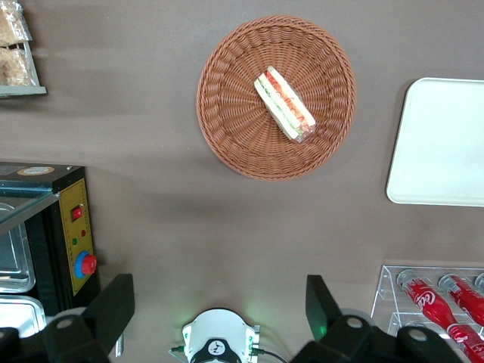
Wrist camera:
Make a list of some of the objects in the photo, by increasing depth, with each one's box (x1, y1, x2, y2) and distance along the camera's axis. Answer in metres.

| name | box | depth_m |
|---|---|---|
| wrapped sandwich | [254, 66, 315, 143] | 0.498 |
| white rack | [0, 42, 47, 98] | 0.539 |
| round wicker basket | [197, 16, 356, 180] | 0.592 |
| white rectangular tray | [386, 78, 484, 206] | 0.625 |
| red soda bottle | [397, 269, 484, 363] | 0.626 |
| red soda bottle | [439, 274, 484, 326] | 0.637 |
| clear plastic bin | [371, 265, 484, 361] | 0.758 |

